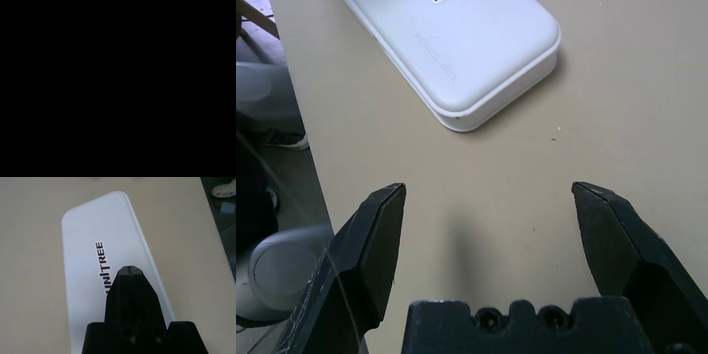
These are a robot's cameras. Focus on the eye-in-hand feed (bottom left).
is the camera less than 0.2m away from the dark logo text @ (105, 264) yes
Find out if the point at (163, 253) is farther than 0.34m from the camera no
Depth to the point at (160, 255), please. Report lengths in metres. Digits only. 0.147
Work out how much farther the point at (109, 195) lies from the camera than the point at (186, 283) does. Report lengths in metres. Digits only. 0.034
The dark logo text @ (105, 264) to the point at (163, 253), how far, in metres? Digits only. 0.060
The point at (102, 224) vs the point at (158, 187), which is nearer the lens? point at (102, 224)
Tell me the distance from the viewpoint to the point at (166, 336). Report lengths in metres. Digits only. 0.058
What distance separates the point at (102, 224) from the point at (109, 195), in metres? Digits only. 0.040
